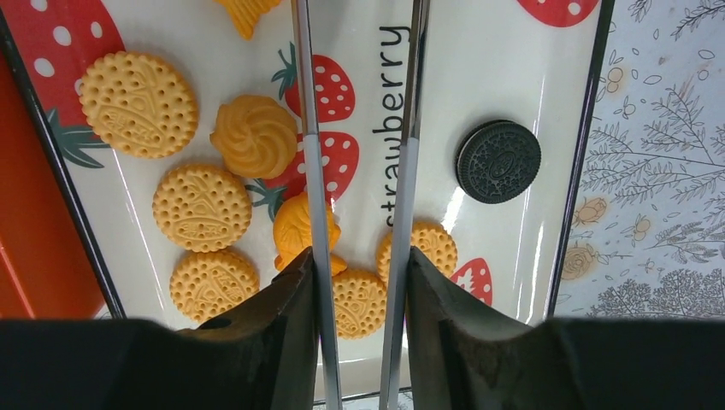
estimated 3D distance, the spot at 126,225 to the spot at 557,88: 9.5 inches.
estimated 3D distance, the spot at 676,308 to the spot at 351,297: 10.3 inches.
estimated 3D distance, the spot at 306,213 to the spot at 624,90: 7.5 inches.
